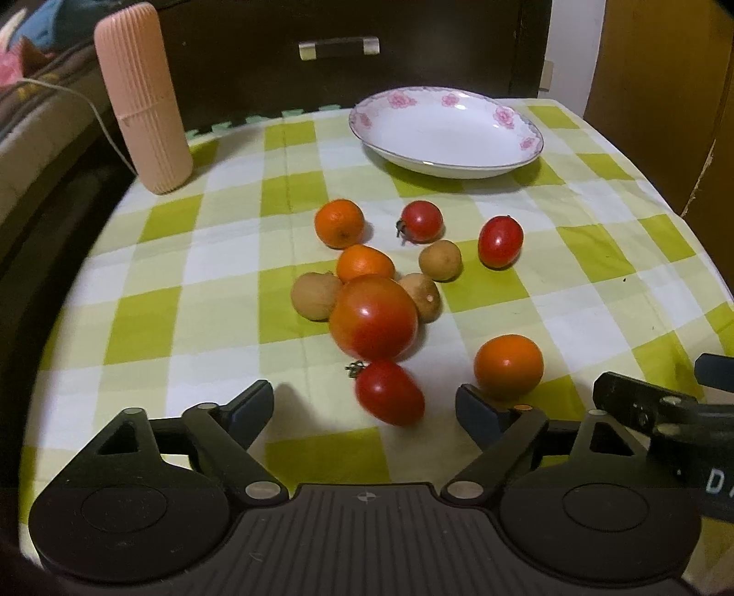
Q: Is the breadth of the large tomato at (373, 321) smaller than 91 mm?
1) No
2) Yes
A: 2)
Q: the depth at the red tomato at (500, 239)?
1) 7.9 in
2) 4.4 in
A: 1)
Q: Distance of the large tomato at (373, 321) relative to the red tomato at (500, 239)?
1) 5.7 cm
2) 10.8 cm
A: 2)
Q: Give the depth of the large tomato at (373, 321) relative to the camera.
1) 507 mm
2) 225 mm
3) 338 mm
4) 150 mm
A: 4)
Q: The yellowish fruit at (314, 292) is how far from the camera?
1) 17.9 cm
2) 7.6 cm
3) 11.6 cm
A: 1)
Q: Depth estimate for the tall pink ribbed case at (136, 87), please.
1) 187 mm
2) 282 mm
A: 1)
